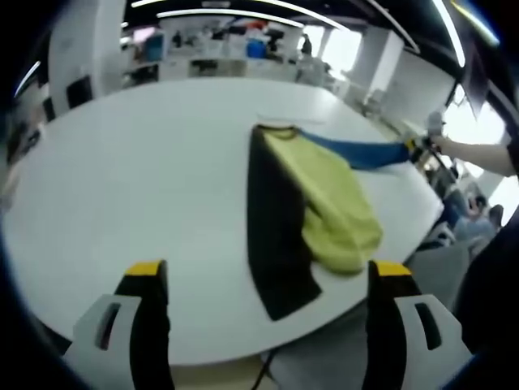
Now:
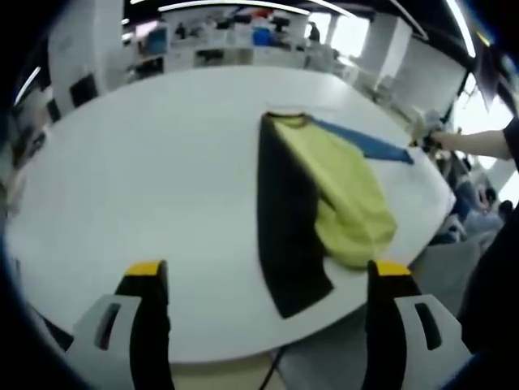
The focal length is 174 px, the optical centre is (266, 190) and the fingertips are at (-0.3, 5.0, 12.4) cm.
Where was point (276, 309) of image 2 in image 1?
[265, 312]
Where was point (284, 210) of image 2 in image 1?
[272, 217]
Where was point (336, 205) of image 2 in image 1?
[323, 213]
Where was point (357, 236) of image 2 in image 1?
[343, 242]
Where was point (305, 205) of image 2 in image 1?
[292, 213]
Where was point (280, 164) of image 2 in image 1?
[269, 174]
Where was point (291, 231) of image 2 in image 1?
[279, 237]
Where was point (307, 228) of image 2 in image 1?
[295, 235]
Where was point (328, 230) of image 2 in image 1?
[314, 236]
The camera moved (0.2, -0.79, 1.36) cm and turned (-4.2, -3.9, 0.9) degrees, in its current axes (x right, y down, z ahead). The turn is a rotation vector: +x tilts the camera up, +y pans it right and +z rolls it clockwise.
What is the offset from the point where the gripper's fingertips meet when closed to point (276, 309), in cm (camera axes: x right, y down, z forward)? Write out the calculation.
Same point in image 1: (265, 312)
Lens distortion: large, but it mostly cancels out here
With the camera's turn undone = (265, 312) rotated by (4.2, 3.9, -0.9) degrees = (278, 294)
Disparity in y = 294 − 309 = -15 px
Pixels from centre = 294 − 190 = 104 px
Depth = (focal length × move down − pixels from centre × move ahead) / disparity = (174 × (-0.79) − 104 × 1.36) / (-15) = (-137.46 − 141.44) / (-15) = -278.9 / (-15) = 18.6 cm
Right of the camera ≈ 1.2 cm
Down from the camera ≈ 15.5 cm
Offset = (right, down, depth) − fingertips = (1.2, 15.5, 18.6) − (-0.3, 5.0, 12.4) = (1.5, 10.5, 6.2) cm
Would the fingertips close on that exact spot? no
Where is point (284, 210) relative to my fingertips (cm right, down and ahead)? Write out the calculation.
Same point in image 1: (272, 217)
Lens distortion: small
With the camera's turn undone = (272, 217) rotated by (4.2, 3.9, -0.9) degrees = (284, 204)
Disparity in y = 204 − 210 = -6 px, too small to triangulate
Depth ≈ 27.7 cm
Right of the camera = (x − centre x) × depth / focal length = (284 − 266) × 27.7 / 174 = 2.9 cm
Down from the camera = (y − centre y) × depth / focal length = (210 − 190) × 27.7 / 174 = 3.2 cm
Offset = (right, down, depth) − fingertips = (2.9, 3.2, 27.7) − (-0.3, 5.0, 12.4) = (3.2, -1.8, 15.3) cm
Would the fingertips close on that exact spot? no
